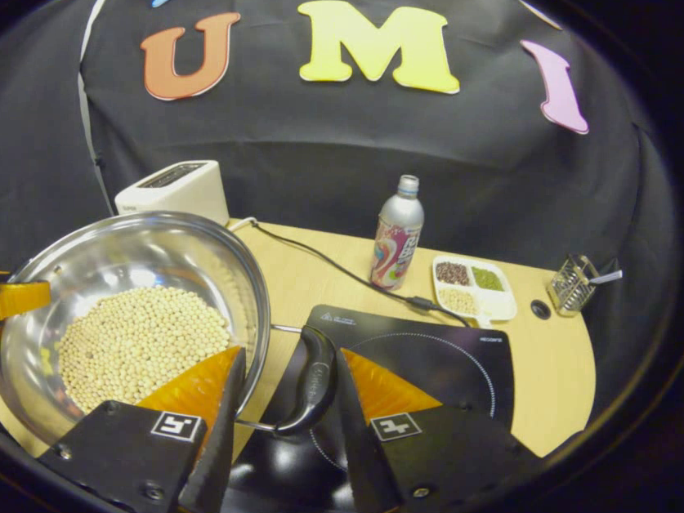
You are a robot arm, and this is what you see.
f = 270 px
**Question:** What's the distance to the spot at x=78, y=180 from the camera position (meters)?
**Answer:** 0.439 m.

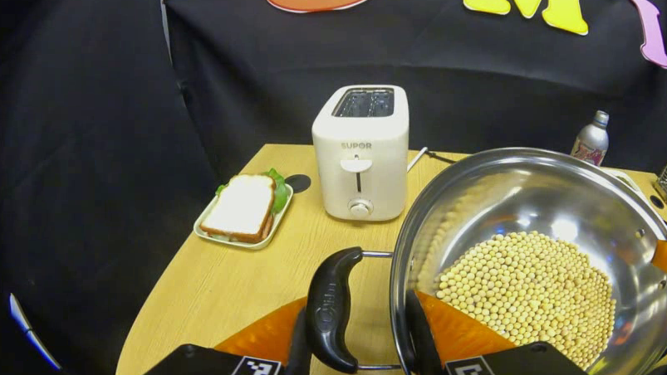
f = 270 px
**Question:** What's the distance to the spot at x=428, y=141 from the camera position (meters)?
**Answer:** 0.592 m.

